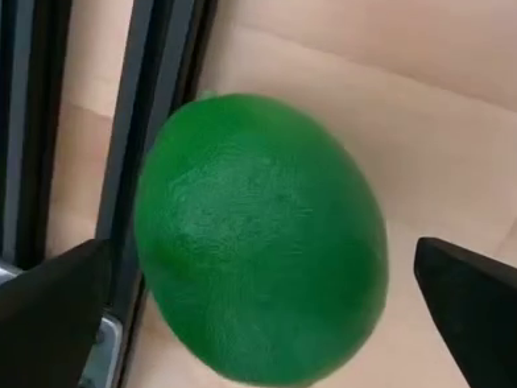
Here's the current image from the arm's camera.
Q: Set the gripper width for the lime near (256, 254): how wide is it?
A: 6.2 centimetres
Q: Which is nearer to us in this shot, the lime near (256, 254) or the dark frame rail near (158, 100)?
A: The lime
